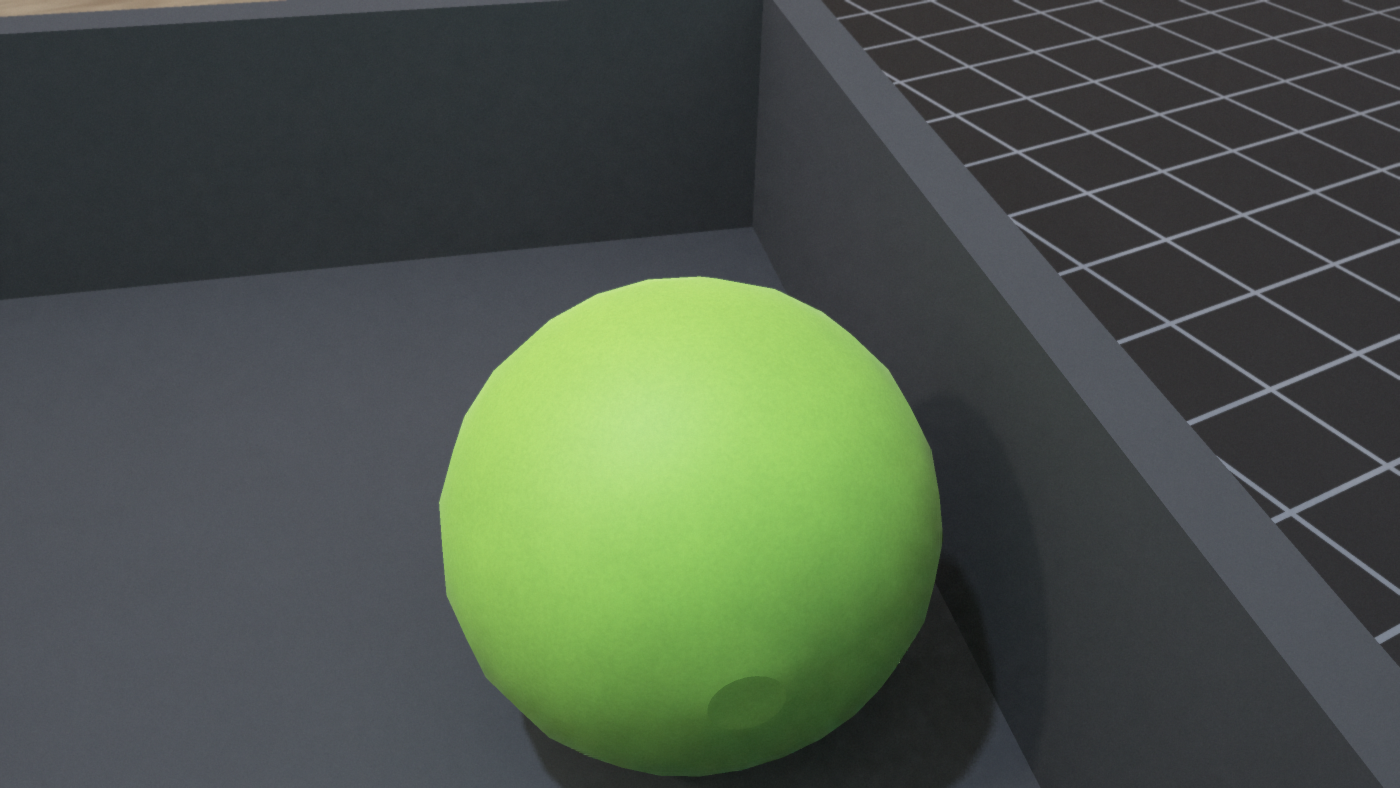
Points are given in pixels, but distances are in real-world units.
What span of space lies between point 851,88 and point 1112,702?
0.15 m

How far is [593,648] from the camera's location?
0.535 feet

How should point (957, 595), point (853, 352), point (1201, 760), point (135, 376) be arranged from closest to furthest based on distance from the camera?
point (1201, 760)
point (853, 352)
point (957, 595)
point (135, 376)

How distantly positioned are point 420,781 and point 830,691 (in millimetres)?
78

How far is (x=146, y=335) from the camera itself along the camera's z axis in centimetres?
31.0

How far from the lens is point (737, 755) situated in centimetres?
17.9

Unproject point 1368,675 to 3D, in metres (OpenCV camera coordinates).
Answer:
(0.076, 0.032, 0.135)

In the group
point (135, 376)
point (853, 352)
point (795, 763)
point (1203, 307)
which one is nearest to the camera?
point (853, 352)

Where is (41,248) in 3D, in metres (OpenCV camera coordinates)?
(-0.175, -0.039, 0.316)

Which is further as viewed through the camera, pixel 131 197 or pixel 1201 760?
pixel 131 197

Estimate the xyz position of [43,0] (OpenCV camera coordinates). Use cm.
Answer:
(-34.7, -20.8, 63.0)

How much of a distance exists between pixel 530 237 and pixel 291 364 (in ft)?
0.26

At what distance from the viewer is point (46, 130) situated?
0.30m

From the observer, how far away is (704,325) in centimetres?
17.2

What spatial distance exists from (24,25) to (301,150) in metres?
0.07

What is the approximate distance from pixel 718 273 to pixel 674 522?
7.38 inches

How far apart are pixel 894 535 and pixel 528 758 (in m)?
0.08

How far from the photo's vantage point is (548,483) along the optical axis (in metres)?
0.16

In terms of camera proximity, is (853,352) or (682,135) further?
(682,135)

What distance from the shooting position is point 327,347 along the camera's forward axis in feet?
1.01

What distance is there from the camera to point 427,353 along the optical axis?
0.30m

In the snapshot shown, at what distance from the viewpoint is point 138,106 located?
0.30m

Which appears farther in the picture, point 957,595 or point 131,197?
point 131,197
